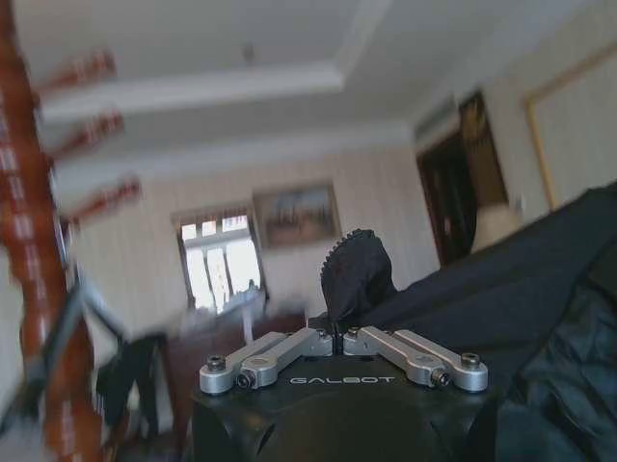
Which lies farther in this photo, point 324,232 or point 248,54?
point 324,232

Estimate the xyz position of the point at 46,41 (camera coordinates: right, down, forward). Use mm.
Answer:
(-1365, -1007, 1948)

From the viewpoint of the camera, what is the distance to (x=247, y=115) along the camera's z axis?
3099 mm

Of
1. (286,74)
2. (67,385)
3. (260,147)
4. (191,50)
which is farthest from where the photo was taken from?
(260,147)

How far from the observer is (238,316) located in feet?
10.029

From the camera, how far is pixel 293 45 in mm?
2465

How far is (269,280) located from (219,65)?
1.914 meters

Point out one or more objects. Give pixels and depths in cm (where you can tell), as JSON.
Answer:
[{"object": "window", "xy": [223, 269]}, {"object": "coat stand", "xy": [38, 288], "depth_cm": 48.8}]

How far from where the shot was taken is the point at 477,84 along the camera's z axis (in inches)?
114.92

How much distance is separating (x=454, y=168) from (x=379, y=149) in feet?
2.560

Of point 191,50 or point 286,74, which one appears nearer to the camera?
point 191,50

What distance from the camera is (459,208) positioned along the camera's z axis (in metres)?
3.792

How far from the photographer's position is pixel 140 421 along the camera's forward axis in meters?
2.579

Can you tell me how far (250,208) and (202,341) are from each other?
51.18 inches

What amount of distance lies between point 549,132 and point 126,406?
3.307 m

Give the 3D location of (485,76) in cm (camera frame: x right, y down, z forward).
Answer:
(130.4, -119.7, 282.4)

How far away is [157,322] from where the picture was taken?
132.30 inches

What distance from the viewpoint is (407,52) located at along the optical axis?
8.613ft
